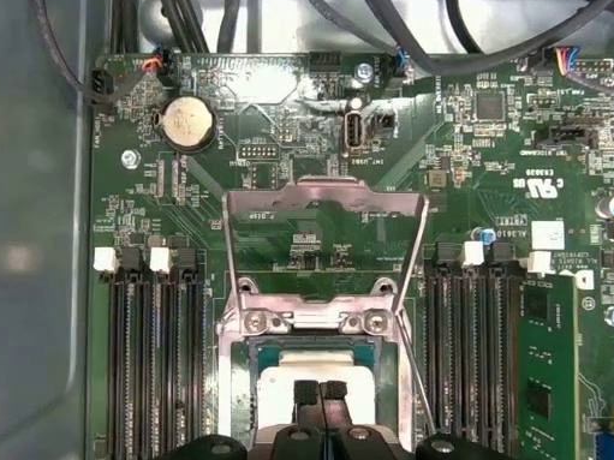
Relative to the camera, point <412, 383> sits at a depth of 0.19 m.
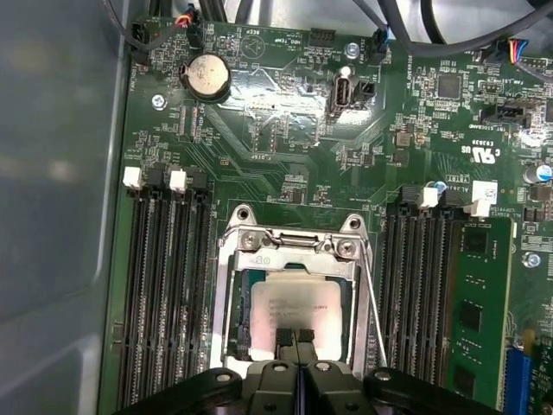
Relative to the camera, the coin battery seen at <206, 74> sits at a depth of 0.17 m.
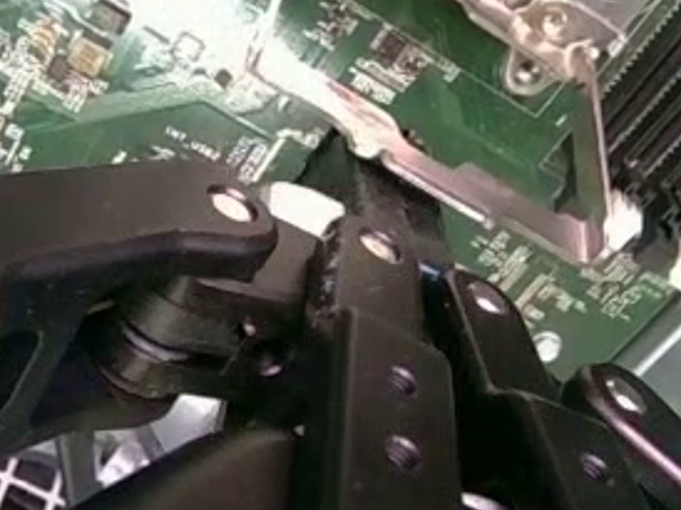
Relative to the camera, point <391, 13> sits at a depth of 0.19 m.
